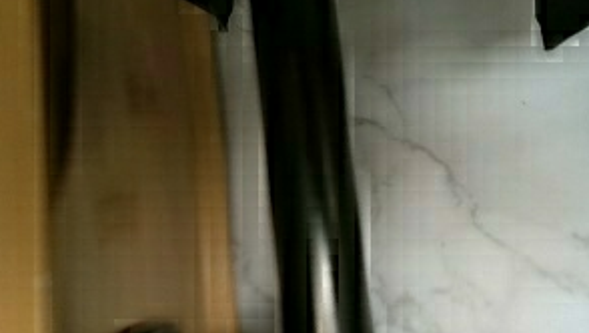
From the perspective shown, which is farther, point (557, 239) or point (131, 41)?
point (557, 239)

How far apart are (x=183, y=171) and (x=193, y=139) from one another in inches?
0.66

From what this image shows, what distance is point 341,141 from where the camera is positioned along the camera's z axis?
0.148 metres

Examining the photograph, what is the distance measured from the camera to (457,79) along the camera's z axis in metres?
0.230

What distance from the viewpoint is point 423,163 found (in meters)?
0.229

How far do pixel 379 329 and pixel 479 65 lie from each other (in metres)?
0.103

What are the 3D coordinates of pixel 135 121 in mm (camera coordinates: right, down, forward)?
(-44, -13, 170)

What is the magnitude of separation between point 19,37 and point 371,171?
0.146 metres

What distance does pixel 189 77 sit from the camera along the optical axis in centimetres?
21.6

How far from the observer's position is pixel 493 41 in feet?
0.748

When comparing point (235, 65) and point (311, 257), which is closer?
point (311, 257)

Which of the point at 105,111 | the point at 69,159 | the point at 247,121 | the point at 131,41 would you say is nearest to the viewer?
the point at 69,159

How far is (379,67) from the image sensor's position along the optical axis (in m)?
0.235

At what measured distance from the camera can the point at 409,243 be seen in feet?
0.749

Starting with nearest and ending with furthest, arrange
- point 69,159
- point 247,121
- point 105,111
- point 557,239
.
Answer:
1. point 69,159
2. point 105,111
3. point 557,239
4. point 247,121

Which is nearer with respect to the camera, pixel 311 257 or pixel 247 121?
pixel 311 257

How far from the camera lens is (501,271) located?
0.222 meters

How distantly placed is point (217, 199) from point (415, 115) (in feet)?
0.262

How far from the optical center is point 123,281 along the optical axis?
0.151m

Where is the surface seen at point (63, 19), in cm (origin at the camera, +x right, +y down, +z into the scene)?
(-5.0, -3.2, 13.1)

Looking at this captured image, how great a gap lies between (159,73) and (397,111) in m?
0.091

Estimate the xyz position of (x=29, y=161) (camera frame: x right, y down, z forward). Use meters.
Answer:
(-0.049, -0.001, 0.112)
